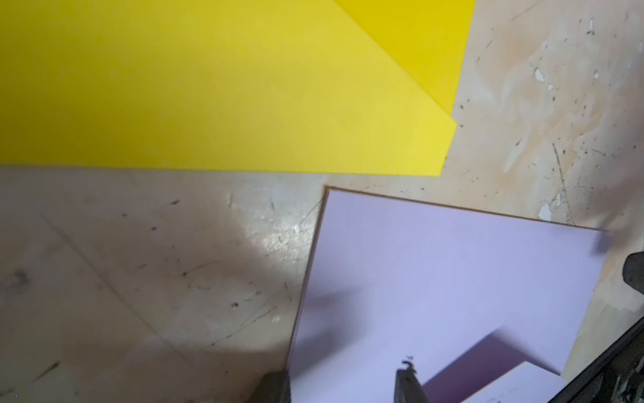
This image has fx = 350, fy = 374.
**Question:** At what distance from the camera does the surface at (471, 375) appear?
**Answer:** Close to 0.162 m.

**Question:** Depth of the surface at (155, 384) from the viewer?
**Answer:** The depth is 0.080 m.

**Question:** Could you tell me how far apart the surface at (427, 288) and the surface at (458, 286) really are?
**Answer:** They're about 0.019 m apart.

